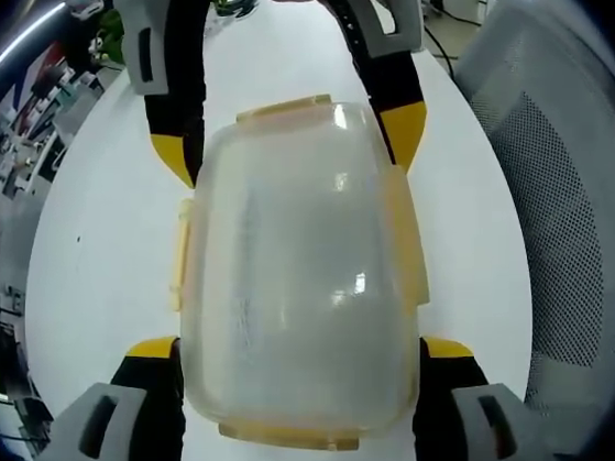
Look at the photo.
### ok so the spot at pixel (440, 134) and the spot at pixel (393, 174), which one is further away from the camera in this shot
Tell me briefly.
Looks like the spot at pixel (440, 134).

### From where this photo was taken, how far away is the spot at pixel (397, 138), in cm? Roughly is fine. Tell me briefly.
Around 9 centimeters.

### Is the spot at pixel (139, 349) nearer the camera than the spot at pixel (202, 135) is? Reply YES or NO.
YES

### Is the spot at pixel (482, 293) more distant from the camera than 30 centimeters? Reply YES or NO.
NO

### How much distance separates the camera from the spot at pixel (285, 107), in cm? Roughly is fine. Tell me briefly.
Looks like 13 centimeters.

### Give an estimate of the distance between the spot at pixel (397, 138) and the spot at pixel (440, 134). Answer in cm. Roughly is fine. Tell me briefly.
Looks like 14 centimeters.

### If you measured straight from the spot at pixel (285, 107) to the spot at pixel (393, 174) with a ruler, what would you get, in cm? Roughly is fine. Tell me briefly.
8 centimeters or so.

